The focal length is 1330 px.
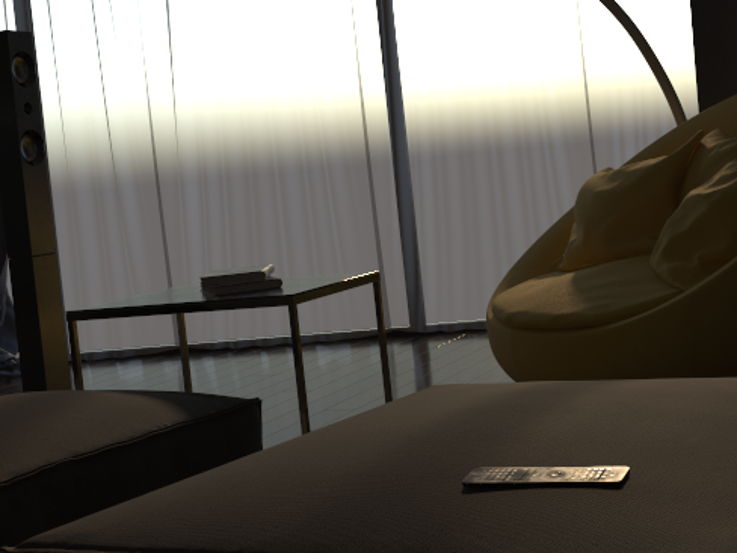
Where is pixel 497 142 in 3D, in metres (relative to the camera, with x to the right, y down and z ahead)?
(0.60, -0.62, 6.22)

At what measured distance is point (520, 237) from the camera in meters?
6.28

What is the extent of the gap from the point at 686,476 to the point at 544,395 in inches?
20.5

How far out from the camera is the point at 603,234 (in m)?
4.18

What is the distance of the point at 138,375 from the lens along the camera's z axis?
6.37 m

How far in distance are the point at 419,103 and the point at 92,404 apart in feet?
12.6

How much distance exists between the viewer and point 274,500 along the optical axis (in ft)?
5.92

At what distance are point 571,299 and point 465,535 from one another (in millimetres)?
2263

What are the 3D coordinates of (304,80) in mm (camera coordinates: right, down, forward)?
(-306, -946, 6558)

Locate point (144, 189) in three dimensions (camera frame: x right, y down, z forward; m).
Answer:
(-1.09, -0.44, 6.91)

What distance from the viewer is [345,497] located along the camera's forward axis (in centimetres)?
175

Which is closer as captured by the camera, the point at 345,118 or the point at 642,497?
the point at 642,497

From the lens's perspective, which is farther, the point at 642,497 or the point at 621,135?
the point at 621,135

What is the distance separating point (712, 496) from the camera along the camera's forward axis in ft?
5.05

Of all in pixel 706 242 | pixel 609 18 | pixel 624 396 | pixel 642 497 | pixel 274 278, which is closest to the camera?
pixel 642 497

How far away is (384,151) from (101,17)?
1.57 m

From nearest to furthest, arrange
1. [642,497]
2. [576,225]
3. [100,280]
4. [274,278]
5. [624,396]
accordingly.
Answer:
[642,497] < [624,396] < [274,278] < [576,225] < [100,280]

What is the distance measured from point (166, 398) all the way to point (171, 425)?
181 millimetres

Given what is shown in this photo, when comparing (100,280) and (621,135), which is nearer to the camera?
(621,135)

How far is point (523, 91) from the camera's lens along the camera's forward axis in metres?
6.17

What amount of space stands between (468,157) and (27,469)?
4.13 m

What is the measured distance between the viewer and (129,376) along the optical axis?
6360mm

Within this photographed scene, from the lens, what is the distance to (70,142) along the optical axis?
22.9ft
